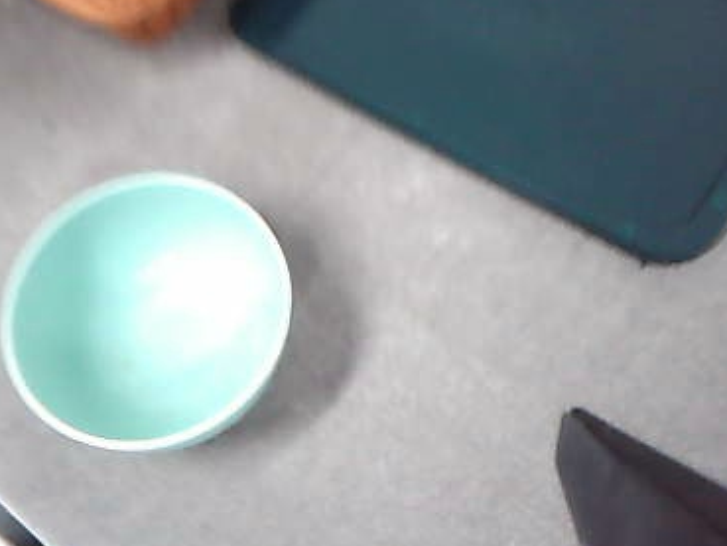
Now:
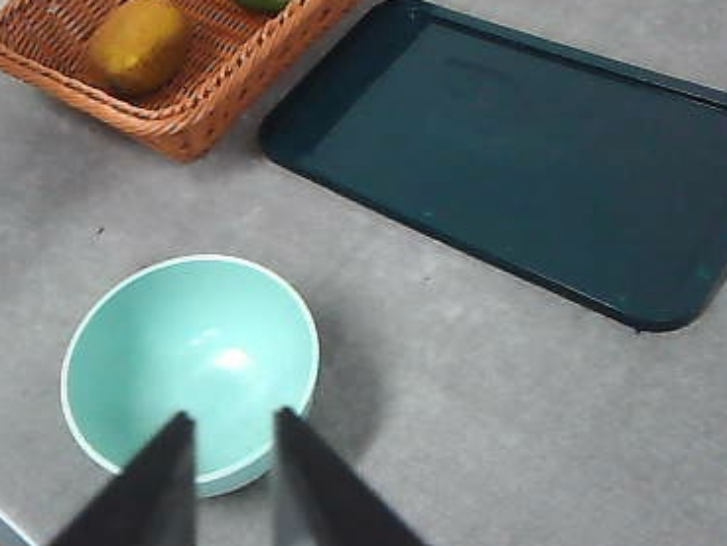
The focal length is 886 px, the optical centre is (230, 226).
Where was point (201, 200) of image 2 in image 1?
[163, 93]
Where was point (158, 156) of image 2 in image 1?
[113, 39]
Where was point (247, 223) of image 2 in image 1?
[214, 123]
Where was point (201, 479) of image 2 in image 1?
[160, 440]
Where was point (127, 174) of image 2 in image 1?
[79, 58]
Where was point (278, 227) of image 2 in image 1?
[250, 129]
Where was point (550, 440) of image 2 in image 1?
[539, 386]
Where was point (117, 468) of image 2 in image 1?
[67, 426]
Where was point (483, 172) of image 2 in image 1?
[483, 69]
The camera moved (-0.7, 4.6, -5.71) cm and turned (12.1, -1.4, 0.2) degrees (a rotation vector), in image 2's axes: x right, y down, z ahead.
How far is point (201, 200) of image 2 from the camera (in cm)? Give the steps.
Same point in image 1: (163, 93)
Lens distortion: small
With the camera's turn undone = (163, 93) rotated by (-12.1, 1.4, -0.2) degrees = (185, 281)
Shift in y = 281 - 200 = 81 px
Pixels from centre = 281 - 226 = 55 px
Depth = (focal length * move down - pixels from centre * move ahead) / shift = (886 * 4.6 - 55 * (-5.71)) / 81 = (4075.6 - (-314.05)) / 81 = 4389.65 / 81 = 54.2 cm
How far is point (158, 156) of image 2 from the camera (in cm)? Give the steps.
Same point in image 1: (113, 39)
Lens distortion: small
With the camera's turn undone = (113, 39) rotated by (-12.1, 1.4, -0.2) degrees = (137, 229)
Shift in y = 229 - 156 = 73 px
Pixels from centre = 229 - 226 = 3 px
Depth = (focal length * move down - pixels from centre * move ahead) / shift = (886 * 4.6 - 3 * (-5.71)) / 73 = (4075.6 - (-17.13)) / 73 = 4092.73 / 73 = 56.1 cm
